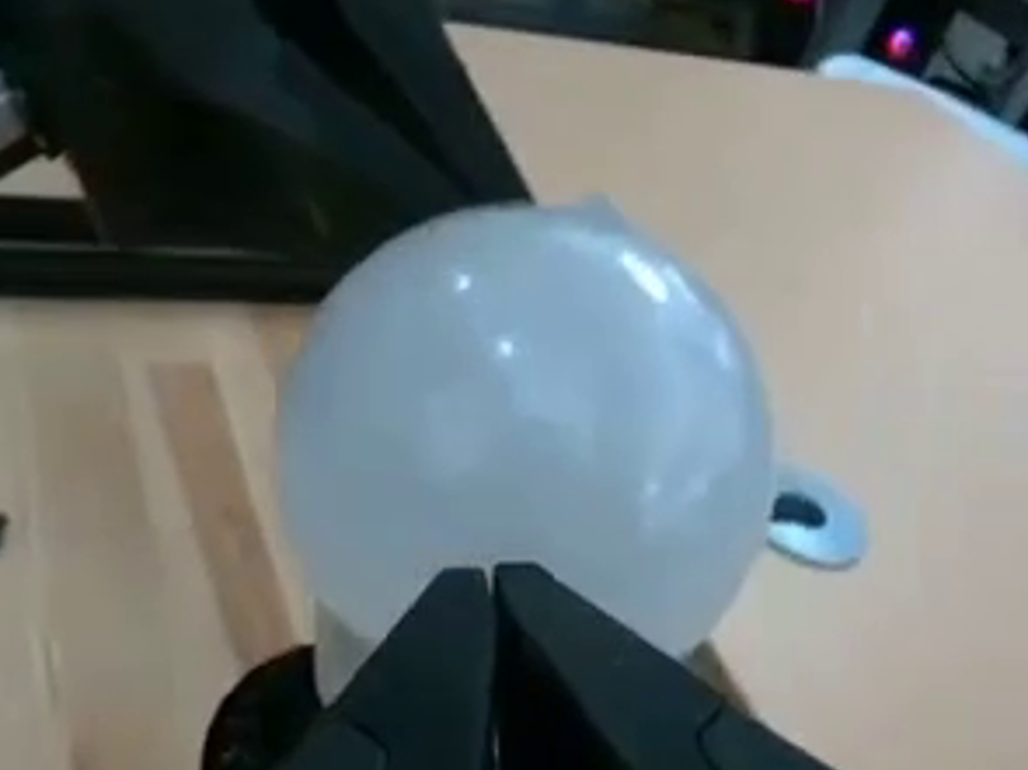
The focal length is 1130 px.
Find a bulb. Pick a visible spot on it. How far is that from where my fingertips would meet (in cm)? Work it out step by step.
Where the fingertips would meet: at (520, 613), depth ≈ 10.9 cm
Bulb: at (527, 409), depth ≈ 12.5 cm
Forward = object depth - fingertip depth = 12.5 - 10.9 = 1.6 cm
Right of the fingertips ≈ 0.2 cm
Down from the fingertips ≈ -2.0 cm
Straight-line distance = √(forward² + right² + down²) = √(1.6² + 0.2² + (-2.0)²) = 2.6 cm
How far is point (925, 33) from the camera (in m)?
2.899
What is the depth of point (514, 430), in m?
0.124
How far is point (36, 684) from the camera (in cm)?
40.3
